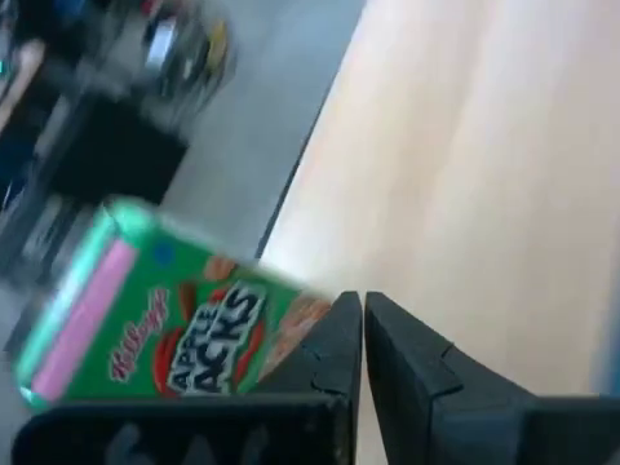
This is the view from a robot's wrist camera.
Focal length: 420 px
Operator: The surface at (509, 429) is how far from the camera?
Robot: 1.4 inches
Operator: The surface at (421, 173) — depth?
Robot: 8.8 inches
Operator: Do you think the surface at (119, 184) or the surface at (593, 154) is closer to the camera?
Robot: the surface at (593, 154)
